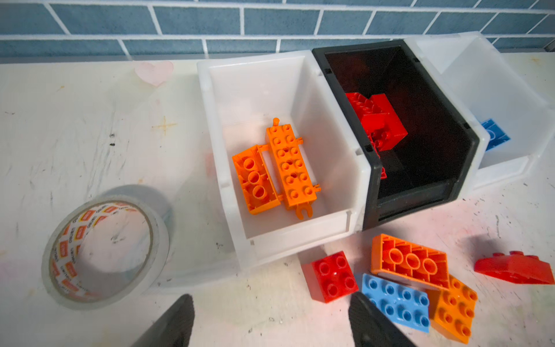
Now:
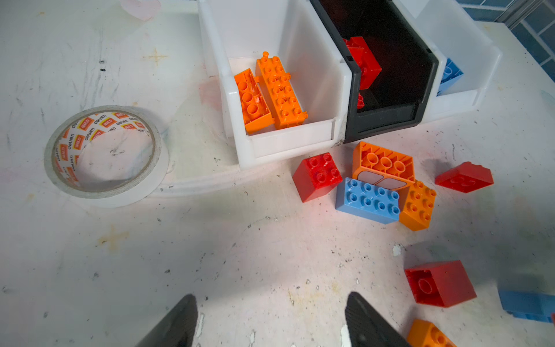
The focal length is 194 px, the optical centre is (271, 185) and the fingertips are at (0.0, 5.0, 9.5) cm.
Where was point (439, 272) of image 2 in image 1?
out of view
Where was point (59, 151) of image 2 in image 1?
[58, 250]
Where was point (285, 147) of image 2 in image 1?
[291, 244]
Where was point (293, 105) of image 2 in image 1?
[304, 182]
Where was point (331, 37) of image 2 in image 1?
[347, 120]
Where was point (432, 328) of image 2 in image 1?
out of view
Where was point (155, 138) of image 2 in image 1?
[153, 234]
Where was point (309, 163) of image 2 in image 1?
[319, 269]
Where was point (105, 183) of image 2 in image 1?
[103, 276]
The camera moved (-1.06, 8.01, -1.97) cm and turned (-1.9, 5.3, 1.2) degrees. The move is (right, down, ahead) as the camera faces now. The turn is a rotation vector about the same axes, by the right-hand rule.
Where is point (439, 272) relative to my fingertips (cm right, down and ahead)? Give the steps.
Match in image 1: out of view, so can't triangulate
Estimated depth ≈ 18.4 cm
Right of the camera ≈ 16.0 cm
Down from the camera ≈ 7.7 cm
Offset = (right, down, depth) - fingertips = (16.0, 7.7, 18.4) - (0.0, 5.0, 9.5) = (16.0, 2.7, 8.9) cm
Between the fingers? no
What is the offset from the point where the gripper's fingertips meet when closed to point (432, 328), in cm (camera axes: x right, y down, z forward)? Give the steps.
Match in image 1: out of view, so can't triangulate
Estimated depth ≈ 17.8 cm
Right of the camera ≈ 14.9 cm
Down from the camera ≈ 12.3 cm
Offset = (right, down, depth) - fingertips = (14.9, 12.3, 17.8) - (0.0, 5.0, 9.5) = (14.9, 7.3, 8.3) cm
Between the fingers? no
